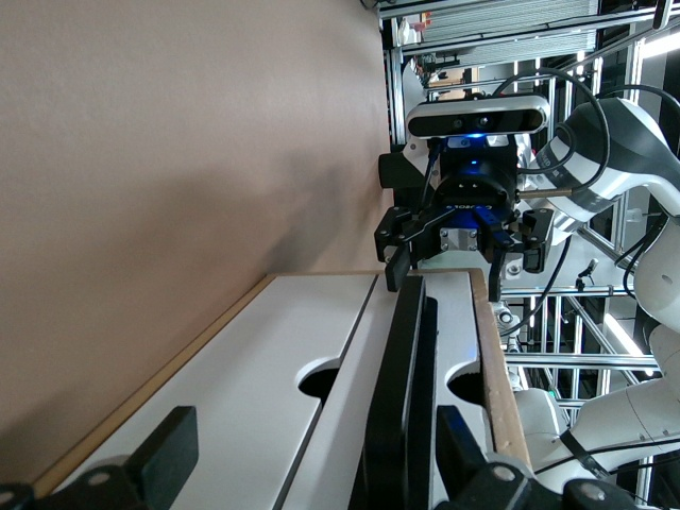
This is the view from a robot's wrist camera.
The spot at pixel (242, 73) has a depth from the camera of 37.8 cm.
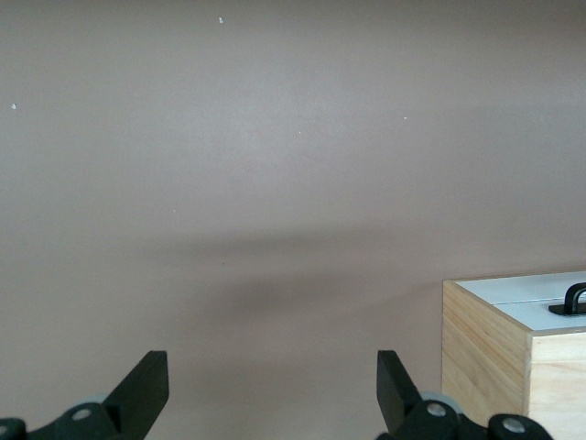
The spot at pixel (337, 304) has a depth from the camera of 58.1 cm.
